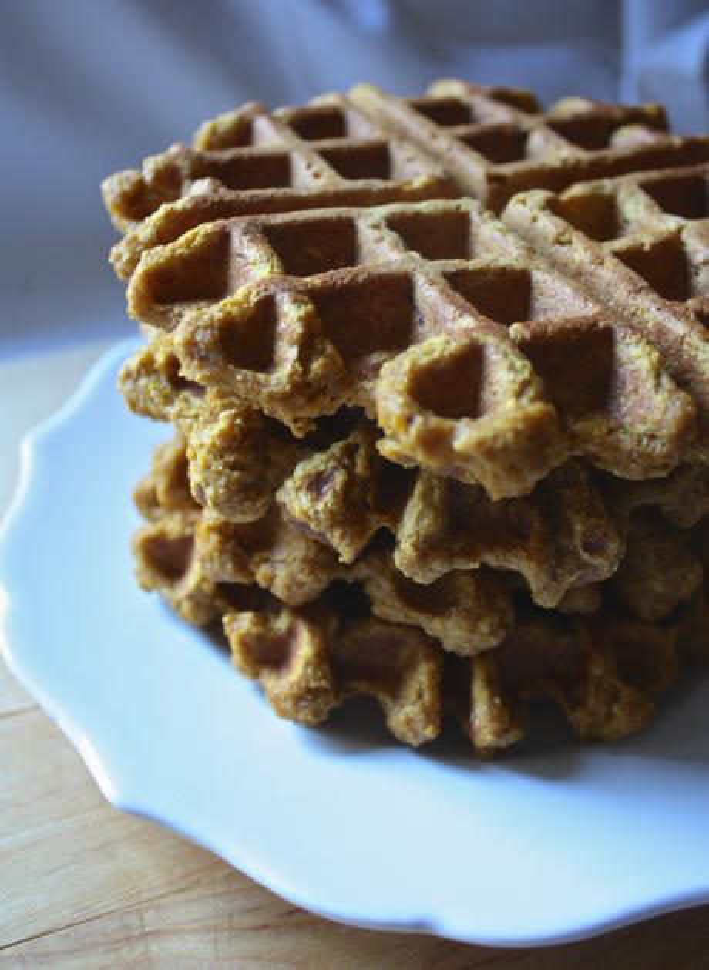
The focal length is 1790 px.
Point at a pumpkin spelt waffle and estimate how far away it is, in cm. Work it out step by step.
Position in the image: (415, 340)
Endpoints: (142, 266), (692, 418)
Size in the image = √((692 − 142)² + (418 − 266)²) = 571 px
True size ≈ 11.0 cm
Depth = focal length × true size ÷ size in the image = 1790 × 11.0 ÷ 571 = 34.5 cm
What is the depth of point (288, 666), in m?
0.381
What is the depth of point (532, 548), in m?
0.353
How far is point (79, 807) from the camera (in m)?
0.383
